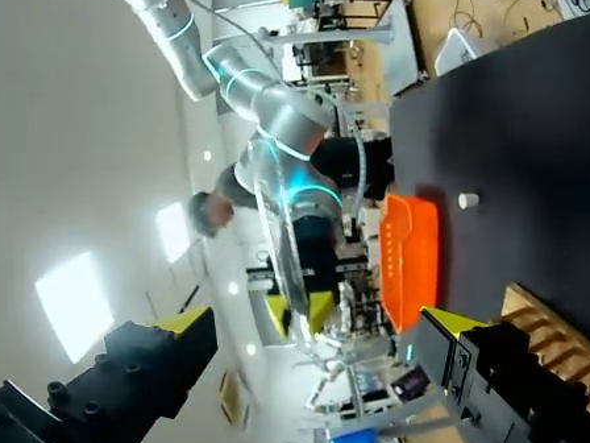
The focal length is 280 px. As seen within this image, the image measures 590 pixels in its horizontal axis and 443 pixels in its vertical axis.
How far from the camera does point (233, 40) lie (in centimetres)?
482.7

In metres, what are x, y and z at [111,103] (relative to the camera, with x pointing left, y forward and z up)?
(1.718, 2.003, 1.051)

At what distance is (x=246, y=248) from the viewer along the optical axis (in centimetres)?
558.7

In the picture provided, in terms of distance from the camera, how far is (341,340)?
9.875 ft

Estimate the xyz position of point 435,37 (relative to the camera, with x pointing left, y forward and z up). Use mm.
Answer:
(-937, 1423, 1249)

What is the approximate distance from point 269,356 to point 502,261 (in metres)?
6.657

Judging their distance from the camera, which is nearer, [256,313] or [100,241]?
[100,241]

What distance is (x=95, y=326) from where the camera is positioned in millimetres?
1497

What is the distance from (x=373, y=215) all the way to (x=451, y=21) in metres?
2.753

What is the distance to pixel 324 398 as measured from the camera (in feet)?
15.045

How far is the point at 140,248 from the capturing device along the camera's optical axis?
7.947 ft

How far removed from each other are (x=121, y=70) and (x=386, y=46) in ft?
8.491

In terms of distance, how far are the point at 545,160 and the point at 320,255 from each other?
0.279m

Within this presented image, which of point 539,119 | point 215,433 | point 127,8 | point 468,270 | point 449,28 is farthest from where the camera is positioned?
point 215,433

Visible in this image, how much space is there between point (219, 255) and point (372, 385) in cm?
374.6

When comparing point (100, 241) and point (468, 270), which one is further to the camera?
point (100, 241)

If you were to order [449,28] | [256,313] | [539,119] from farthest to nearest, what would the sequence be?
1. [256,313]
2. [449,28]
3. [539,119]

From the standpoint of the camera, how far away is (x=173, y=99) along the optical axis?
3.329 metres

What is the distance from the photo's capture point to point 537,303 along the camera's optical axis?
8.70 inches

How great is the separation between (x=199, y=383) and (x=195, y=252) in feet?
5.832

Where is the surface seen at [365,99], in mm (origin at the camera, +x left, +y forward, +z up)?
(-979, 3592, 1717)

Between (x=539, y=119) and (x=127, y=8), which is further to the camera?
(x=127, y=8)

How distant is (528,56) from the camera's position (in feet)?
0.583
